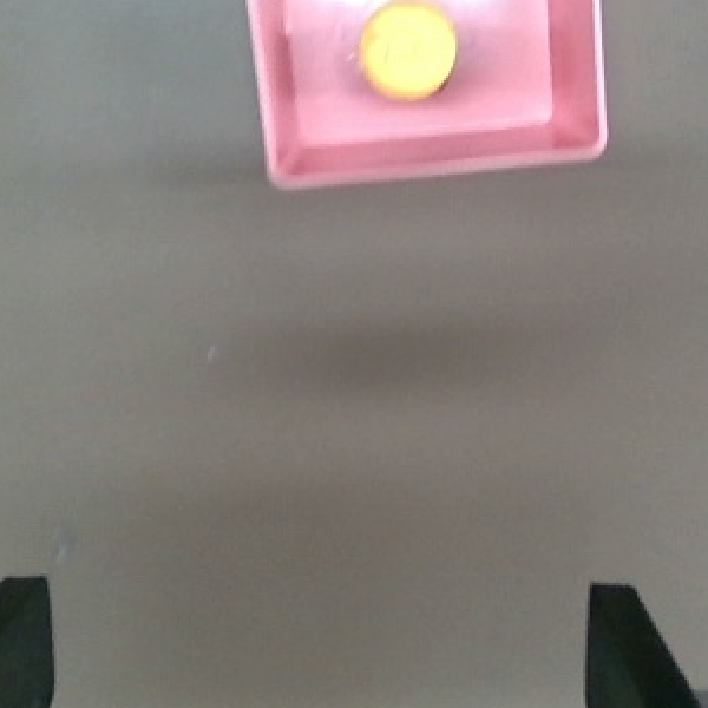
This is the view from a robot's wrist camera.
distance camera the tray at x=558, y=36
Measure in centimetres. 43.3 cm
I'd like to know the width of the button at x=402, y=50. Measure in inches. 1.5 in
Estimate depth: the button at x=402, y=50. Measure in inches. 14.4 in
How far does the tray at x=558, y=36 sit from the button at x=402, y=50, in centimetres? 10.3 cm
